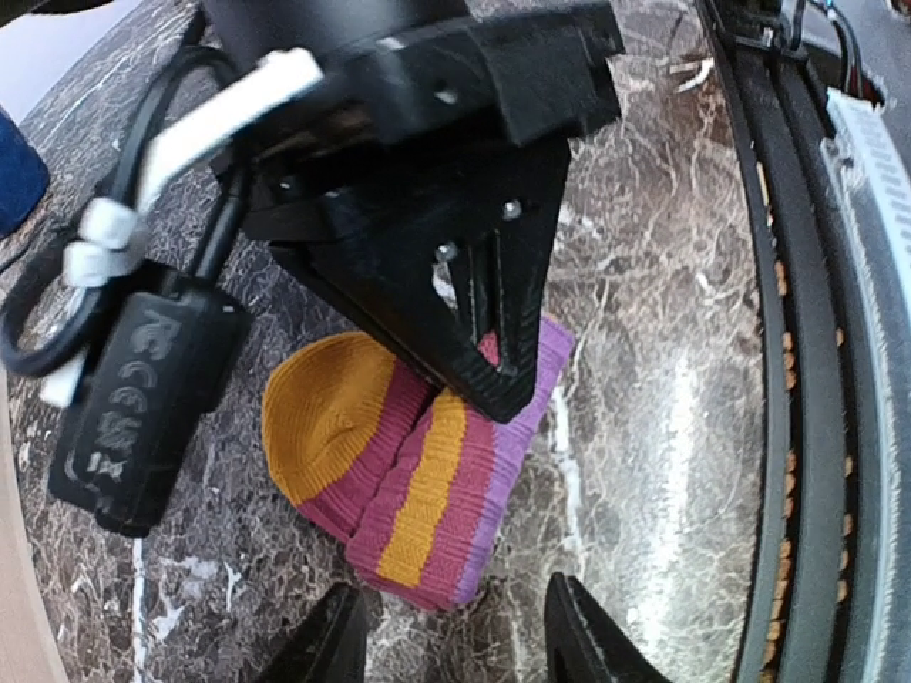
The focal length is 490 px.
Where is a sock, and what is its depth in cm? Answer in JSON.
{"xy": [422, 541], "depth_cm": 12.2}
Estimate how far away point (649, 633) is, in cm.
12.9
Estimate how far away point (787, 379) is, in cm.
16.4
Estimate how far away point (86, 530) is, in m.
0.167
